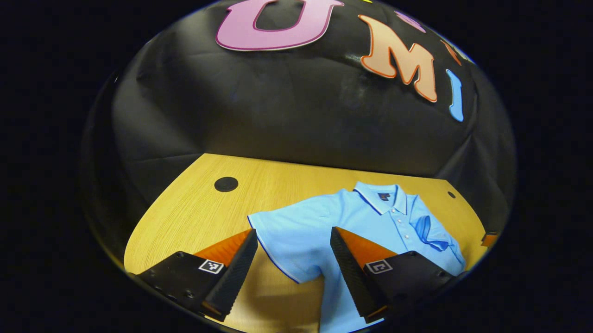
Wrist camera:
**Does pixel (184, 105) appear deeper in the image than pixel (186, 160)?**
no

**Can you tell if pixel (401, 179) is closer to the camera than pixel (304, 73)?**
no

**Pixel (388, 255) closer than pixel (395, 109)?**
yes

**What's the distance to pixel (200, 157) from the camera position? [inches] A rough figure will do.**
13 inches

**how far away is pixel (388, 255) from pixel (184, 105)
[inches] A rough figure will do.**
19 inches

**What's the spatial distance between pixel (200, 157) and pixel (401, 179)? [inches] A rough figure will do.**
24 inches

